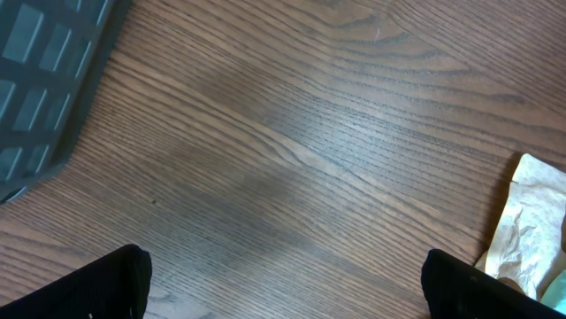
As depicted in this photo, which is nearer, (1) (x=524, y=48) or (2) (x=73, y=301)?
(2) (x=73, y=301)

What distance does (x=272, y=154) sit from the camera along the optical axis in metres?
0.238

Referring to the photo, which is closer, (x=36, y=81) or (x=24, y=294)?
(x=36, y=81)

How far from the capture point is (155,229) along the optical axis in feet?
0.782

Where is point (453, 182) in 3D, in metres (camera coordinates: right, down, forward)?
(0.146, 0.020, 0.246)

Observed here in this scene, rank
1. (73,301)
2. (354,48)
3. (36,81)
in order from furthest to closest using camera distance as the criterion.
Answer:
(354,48)
(36,81)
(73,301)

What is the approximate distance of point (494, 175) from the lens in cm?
24.7

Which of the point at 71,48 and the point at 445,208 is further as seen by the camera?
the point at 445,208

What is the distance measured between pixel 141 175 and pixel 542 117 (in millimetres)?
344

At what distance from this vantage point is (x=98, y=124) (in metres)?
0.231

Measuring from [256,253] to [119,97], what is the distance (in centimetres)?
17.0

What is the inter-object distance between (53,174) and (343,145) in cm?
22.4

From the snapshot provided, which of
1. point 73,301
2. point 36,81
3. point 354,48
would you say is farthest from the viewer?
point 354,48

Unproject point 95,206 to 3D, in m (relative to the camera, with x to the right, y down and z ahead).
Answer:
(-0.156, 0.038, 0.235)

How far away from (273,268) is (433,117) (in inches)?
7.37

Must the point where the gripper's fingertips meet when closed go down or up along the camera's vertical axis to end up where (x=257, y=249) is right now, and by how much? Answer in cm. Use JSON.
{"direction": "down", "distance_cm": 4.2}

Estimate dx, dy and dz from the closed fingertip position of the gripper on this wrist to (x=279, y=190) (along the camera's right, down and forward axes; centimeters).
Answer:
(-0.3, -0.9, 14.5)

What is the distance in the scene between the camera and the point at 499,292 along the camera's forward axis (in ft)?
0.215

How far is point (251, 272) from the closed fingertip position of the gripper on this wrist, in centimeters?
16.3

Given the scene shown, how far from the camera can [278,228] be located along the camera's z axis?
0.243m

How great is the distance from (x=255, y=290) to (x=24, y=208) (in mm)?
201

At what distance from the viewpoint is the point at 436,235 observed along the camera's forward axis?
0.816 ft

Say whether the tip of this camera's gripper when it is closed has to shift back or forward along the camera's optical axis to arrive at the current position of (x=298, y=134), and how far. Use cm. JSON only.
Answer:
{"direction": "forward", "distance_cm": 14.3}

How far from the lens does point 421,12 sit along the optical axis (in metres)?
0.237

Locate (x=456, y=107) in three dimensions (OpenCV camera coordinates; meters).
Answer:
(0.147, -0.044, 0.243)

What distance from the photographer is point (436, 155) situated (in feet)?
0.802

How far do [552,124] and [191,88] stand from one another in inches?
12.18
